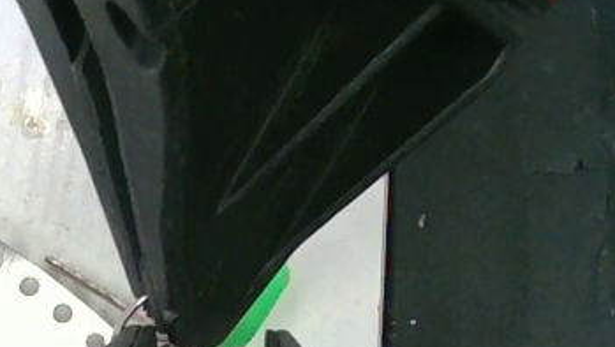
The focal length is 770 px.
Q1. How big is the depth gap between the point at (592, 242) and the point at (175, 27) (centimeters)? Number only.
A1. 13.6

Q2. Out of the point at (459, 171) and the point at (173, 122), which one is the farther away?
A2. point at (459, 171)

Q3. Now determine: the point at (566, 20) or the point at (143, 81), which is farther from the camera?
A3. point at (566, 20)

